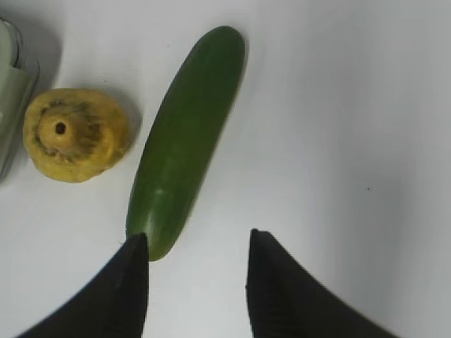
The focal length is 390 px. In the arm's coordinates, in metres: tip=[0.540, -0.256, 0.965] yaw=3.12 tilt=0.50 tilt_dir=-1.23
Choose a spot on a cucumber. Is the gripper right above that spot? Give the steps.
Cucumber: at (197, 102)
Where the gripper would land: (235, 216)
Offset right in the picture ≈ -0.024 m
Offset up in the picture ≈ 0.082 m
Picture right, in the arm's axes = (cos(yaw), sin(yaw)) = (cos(3.12), sin(3.12)) = (-1.000, 0.022)
Picture up, in the arm's axes = (-sin(yaw), cos(yaw)) = (-0.022, -1.000)
Move = offset right × picture right + offset up × picture up = -0.024 × (-1.000, 0.022) + 0.082 × (-0.022, -1.000) = (0.022, -0.083) m
Target = tip + move = (0.540, -0.256) + (0.022, -0.083) = (0.562, -0.339) m
Distance to move = √(0.022² + (-0.083)²) = 0.086 m
Lined up (within 0.02 m)? 0.086 ≥ 0.02, so no
